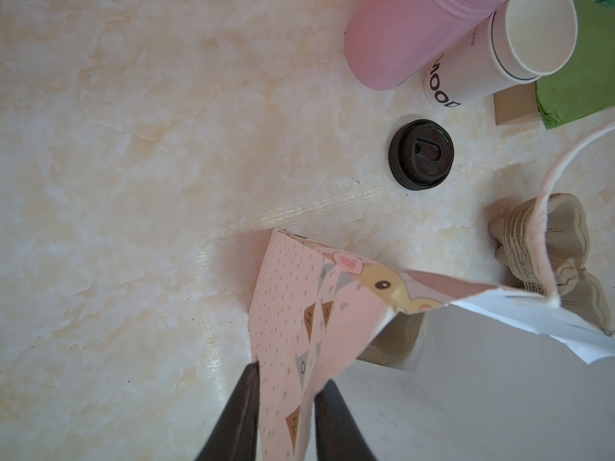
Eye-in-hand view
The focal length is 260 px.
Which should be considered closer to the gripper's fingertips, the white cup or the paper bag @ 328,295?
paper bag

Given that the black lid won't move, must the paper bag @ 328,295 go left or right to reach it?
right

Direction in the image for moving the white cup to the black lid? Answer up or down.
down

